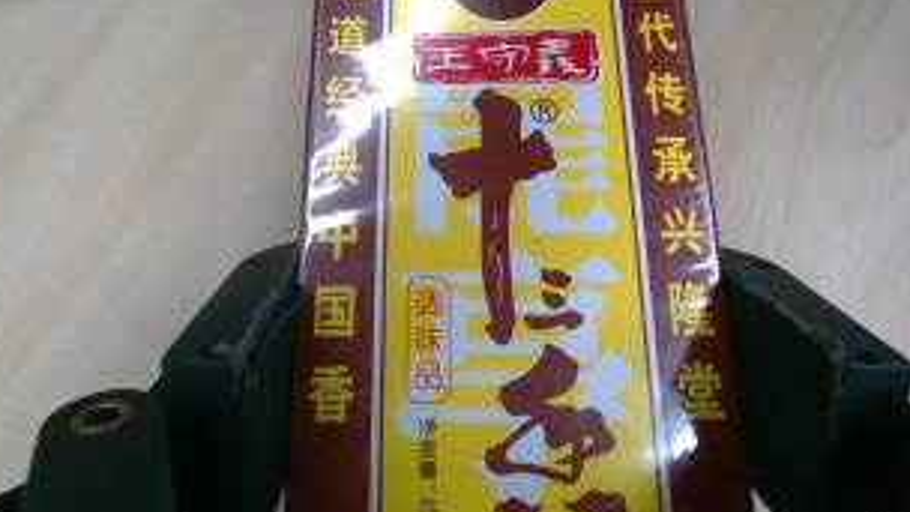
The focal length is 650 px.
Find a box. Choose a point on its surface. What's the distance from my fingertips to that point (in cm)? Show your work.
Where the fingertips would meet: pixel (502, 291), depth ≈ 11.4 cm
Box: pixel (513, 387), depth ≈ 7.5 cm
Ahead = object depth - fingertip depth = 7.5 - 11.4 = -3.9 cm
Right of the fingertips ≈ -0.2 cm
Down from the fingertips ≈ 0.9 cm
Distance = √(ahead² + right² + down²) = √((-3.9)² + (-0.2)² + 0.9²) = 4.0 cm
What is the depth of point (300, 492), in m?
0.073
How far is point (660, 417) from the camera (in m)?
0.074
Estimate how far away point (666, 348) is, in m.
0.076
